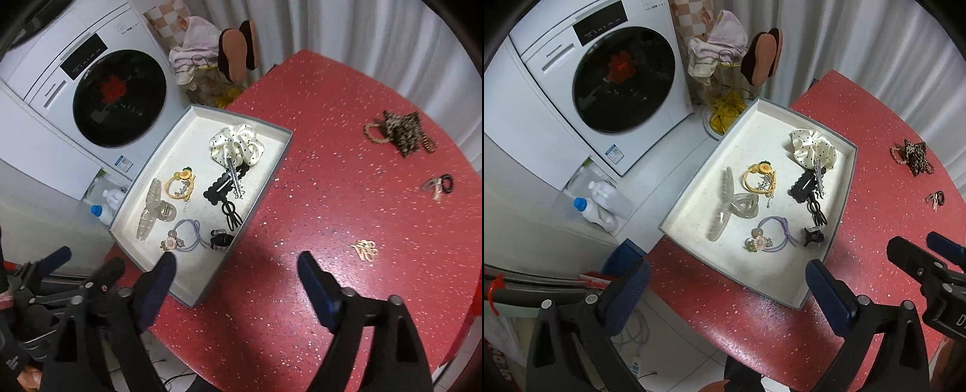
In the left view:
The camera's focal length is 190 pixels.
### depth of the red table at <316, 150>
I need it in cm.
27.6 cm

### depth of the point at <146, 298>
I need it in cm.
7.0 cm

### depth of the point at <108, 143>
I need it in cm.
71.6 cm

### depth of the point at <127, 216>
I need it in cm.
30.6 cm

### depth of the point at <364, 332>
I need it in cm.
17.5 cm

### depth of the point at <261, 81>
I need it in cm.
35.1 cm

